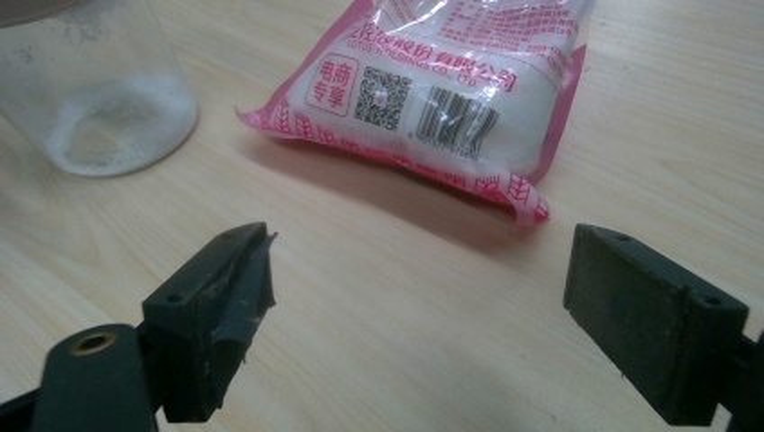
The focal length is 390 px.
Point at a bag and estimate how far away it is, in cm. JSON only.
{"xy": [442, 81], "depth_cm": 15.2}
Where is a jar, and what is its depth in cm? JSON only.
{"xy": [100, 89], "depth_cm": 18.5}
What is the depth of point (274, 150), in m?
0.207
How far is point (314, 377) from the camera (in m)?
0.139
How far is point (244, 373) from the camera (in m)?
0.140
